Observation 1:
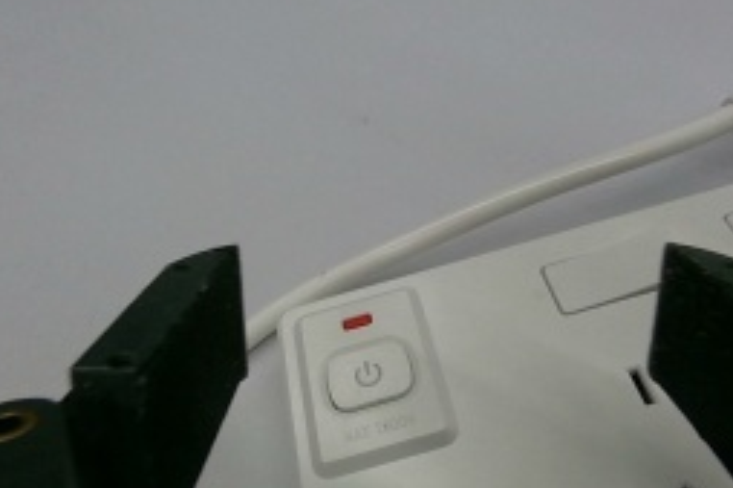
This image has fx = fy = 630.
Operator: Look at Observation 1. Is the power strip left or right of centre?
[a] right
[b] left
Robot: [a]
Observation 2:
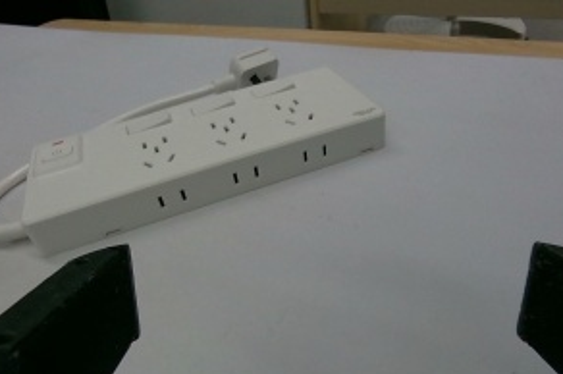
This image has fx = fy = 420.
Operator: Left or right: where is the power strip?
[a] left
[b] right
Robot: [a]
